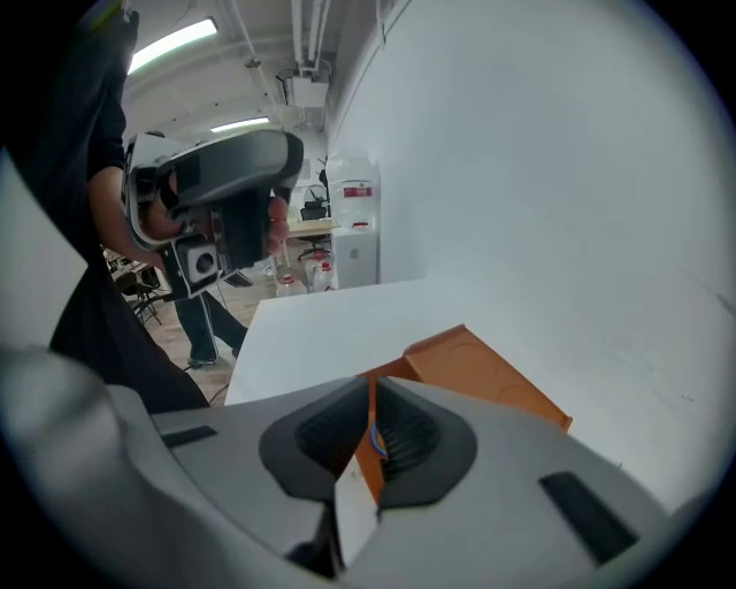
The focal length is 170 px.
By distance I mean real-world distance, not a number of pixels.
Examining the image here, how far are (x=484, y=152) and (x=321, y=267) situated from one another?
4.479 ft

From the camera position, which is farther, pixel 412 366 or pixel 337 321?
pixel 337 321

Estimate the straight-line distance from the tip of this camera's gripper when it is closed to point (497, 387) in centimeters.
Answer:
22.4

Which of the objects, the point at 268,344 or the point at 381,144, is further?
the point at 381,144

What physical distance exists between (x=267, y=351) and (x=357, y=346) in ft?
0.632

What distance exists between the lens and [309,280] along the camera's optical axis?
1615mm

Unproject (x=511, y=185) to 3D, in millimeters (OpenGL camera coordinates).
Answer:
(301, 226, -276)

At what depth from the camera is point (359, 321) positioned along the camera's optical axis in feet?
1.389

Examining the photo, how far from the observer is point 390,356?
1.087 ft

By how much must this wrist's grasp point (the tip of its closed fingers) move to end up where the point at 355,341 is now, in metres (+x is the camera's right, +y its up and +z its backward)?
(-0.023, -0.054, -0.259)

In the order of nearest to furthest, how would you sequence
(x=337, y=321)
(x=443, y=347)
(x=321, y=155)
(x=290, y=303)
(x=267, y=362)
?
1. (x=443, y=347)
2. (x=267, y=362)
3. (x=337, y=321)
4. (x=290, y=303)
5. (x=321, y=155)

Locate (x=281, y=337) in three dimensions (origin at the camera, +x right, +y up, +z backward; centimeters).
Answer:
(-20.3, -10.6, -36.7)

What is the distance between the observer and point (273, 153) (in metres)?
0.069

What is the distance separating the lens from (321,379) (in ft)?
0.926

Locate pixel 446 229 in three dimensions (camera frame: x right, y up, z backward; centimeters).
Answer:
(24.6, 19.9, -51.4)

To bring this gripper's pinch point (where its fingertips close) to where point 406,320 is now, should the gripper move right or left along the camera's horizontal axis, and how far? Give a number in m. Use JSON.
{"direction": "right", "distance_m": 0.099}

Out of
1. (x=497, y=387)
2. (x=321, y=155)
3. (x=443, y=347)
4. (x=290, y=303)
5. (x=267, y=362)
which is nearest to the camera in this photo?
(x=497, y=387)

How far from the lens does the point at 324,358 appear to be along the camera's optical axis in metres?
0.323

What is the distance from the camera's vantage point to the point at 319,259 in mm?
1560

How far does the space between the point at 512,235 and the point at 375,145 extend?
3.362ft

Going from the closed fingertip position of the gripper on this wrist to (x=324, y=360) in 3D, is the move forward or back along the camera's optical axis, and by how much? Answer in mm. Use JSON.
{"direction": "forward", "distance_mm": 212}

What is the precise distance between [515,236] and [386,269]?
773mm

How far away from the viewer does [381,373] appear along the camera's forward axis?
243mm

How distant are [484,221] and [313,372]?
0.513 meters

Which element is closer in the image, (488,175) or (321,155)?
(488,175)

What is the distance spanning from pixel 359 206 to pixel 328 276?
0.695m

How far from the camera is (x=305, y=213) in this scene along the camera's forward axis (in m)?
3.043
